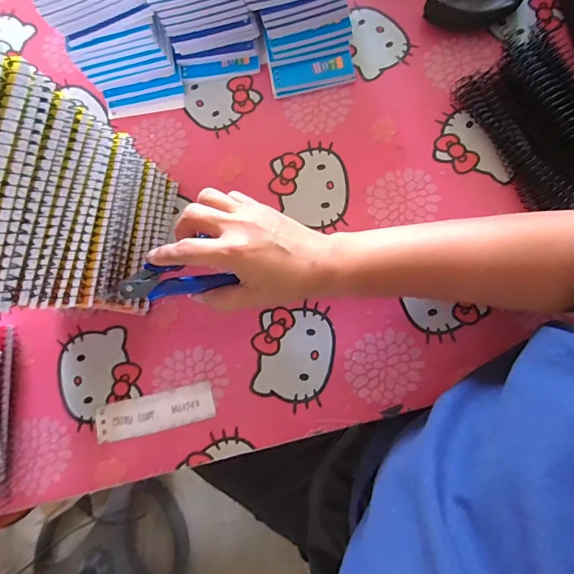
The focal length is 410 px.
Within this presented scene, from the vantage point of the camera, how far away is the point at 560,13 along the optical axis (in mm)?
348

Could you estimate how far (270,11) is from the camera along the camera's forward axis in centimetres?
35.3

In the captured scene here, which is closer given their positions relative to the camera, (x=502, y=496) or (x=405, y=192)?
(x=502, y=496)

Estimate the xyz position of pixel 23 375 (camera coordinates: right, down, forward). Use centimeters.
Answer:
(-23.8, 7.7, 42.0)

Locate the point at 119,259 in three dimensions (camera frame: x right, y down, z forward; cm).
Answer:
(-13.4, -2.6, 35.0)

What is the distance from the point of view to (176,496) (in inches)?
48.17

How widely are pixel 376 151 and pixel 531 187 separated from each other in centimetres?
14.4

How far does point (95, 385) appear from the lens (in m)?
0.409

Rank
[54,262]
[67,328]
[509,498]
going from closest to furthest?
[509,498]
[54,262]
[67,328]

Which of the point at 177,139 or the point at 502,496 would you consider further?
the point at 177,139

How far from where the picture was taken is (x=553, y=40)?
1.111 ft

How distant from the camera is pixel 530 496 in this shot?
0.190m

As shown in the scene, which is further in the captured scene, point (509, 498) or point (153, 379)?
point (153, 379)

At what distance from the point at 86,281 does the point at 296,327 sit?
17.2cm

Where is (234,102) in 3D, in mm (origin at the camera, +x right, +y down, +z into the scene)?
(-52, -190, 405)

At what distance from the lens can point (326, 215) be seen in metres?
0.382

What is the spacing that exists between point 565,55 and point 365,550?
438 millimetres

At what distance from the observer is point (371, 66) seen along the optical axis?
0.385 m

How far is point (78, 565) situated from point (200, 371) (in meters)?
1.096

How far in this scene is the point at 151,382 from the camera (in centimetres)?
39.9

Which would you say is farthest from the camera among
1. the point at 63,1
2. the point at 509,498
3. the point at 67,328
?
the point at 67,328

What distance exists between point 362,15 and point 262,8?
0.111 metres

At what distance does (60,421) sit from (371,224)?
334mm
